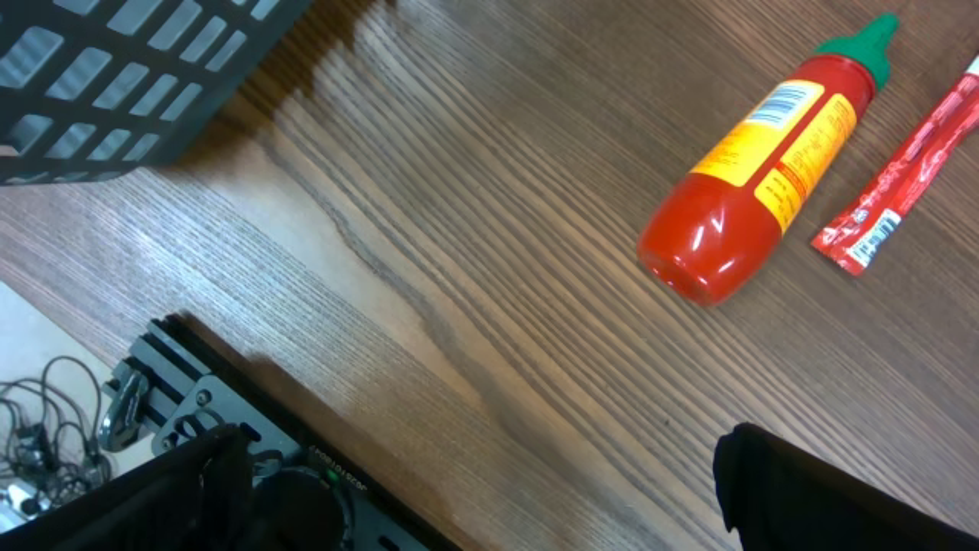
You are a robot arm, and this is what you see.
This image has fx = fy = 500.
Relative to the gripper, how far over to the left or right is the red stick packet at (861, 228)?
Approximately 21.7 centimetres to the right.
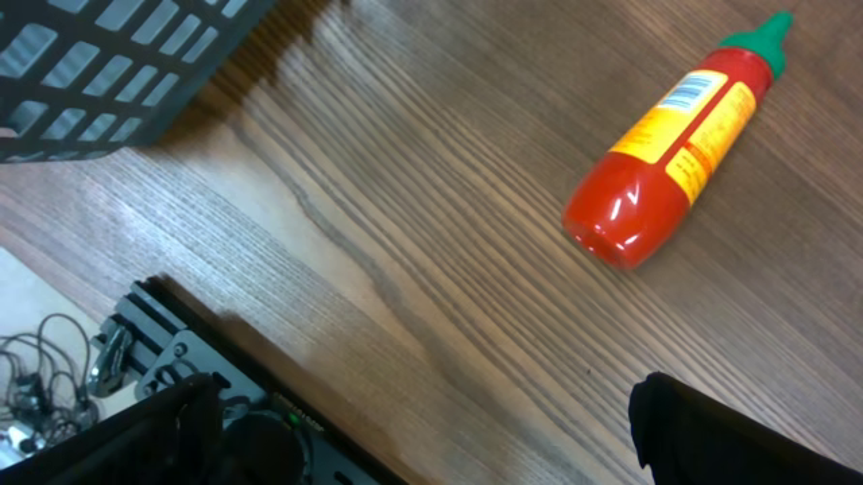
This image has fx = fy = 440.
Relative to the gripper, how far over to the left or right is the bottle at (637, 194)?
Approximately 11.8 centimetres to the right.
